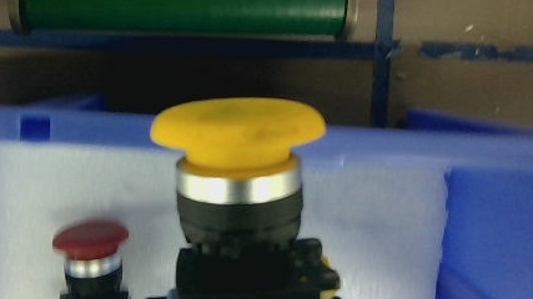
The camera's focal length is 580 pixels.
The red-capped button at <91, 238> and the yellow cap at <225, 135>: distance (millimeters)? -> roughly 167 mm
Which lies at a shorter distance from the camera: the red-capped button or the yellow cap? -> It looks like the yellow cap is nearer.
